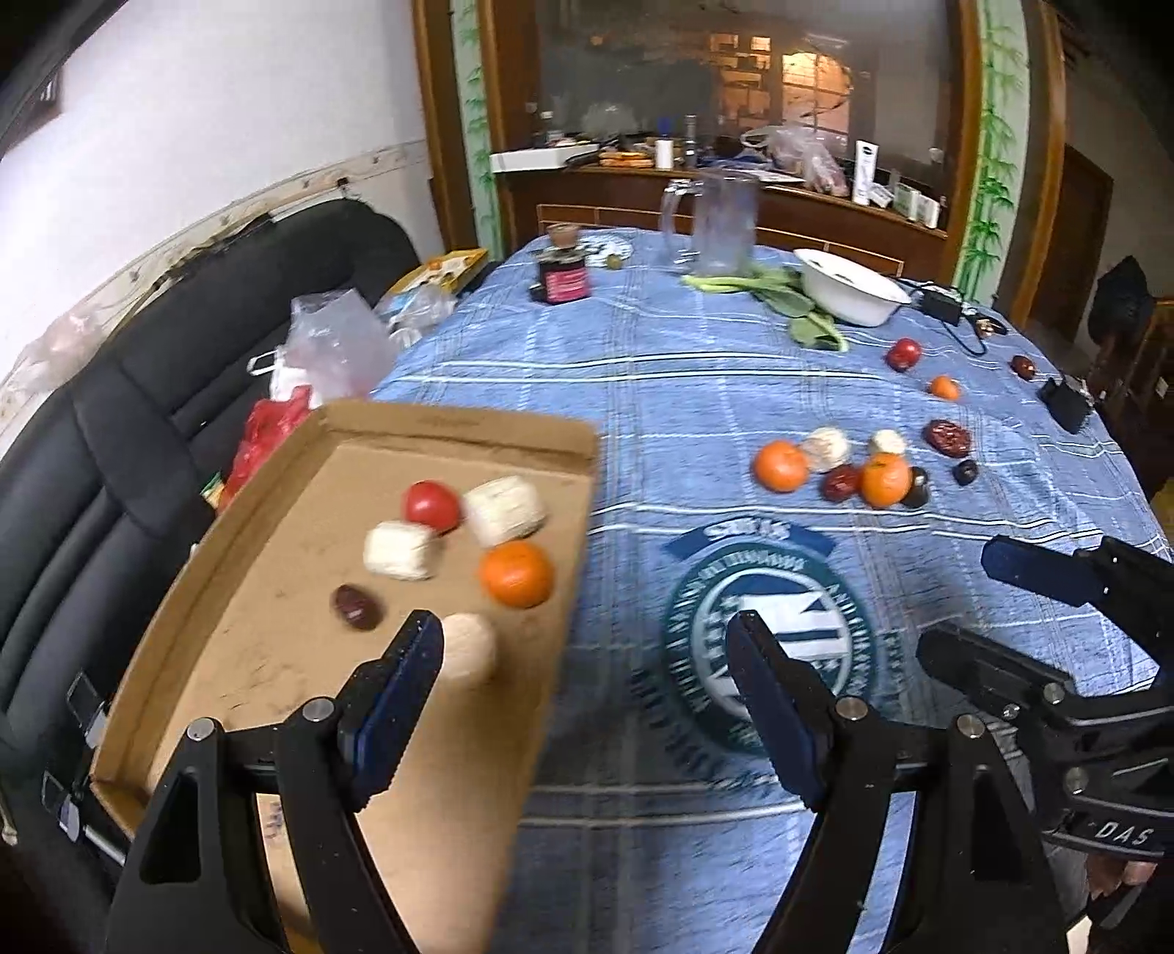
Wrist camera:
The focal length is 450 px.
- Poking the dark jar so it drifts away from the dark red date: left or right side, as the camera sees it?
- Left
- To crop this photo so the dark jar is cut out but the dark red date stays in, which side should be trimmed: left or right?
- Right
- Suppose the dark jar and the red tomato seen at <431, 505> traded spots. Would the dark jar then be nearer the camera than the red tomato seen at <431, 505>?
- Yes
